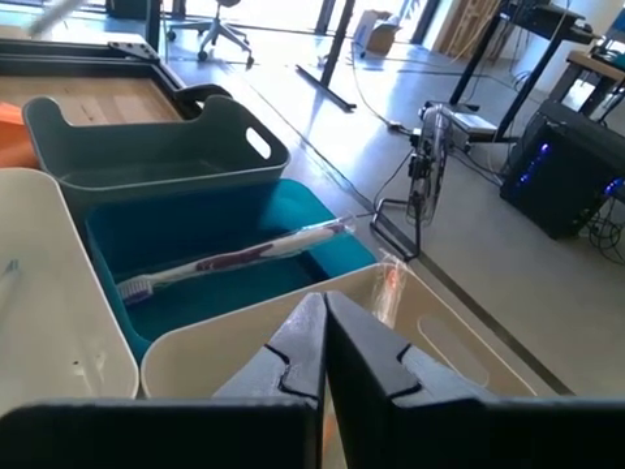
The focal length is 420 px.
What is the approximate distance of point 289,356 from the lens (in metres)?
0.069

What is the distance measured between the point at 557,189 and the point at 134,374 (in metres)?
2.787

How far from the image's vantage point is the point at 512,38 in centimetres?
451.7

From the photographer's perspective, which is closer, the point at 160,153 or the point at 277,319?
the point at 277,319

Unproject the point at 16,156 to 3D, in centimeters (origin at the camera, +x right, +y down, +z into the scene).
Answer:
(-26.2, -6.9, 35.4)

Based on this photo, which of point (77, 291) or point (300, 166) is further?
point (300, 166)

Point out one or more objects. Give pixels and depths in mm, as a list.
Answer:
- blue bin (216, 235): 365 mm
- purple-handled toothbrush (242, 254): 318 mm

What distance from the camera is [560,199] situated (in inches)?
98.42

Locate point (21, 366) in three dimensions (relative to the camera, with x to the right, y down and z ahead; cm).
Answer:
(-17.7, 8.1, 24.4)

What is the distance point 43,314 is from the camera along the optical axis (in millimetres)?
273

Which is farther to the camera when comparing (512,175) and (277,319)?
(512,175)

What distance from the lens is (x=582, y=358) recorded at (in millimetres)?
1788

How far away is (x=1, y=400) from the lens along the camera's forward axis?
227 millimetres

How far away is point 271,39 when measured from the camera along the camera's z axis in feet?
12.286

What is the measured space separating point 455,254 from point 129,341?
2073mm

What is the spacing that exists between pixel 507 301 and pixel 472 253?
322 millimetres

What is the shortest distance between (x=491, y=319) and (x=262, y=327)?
177.7 centimetres

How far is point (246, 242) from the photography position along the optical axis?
1.284 feet
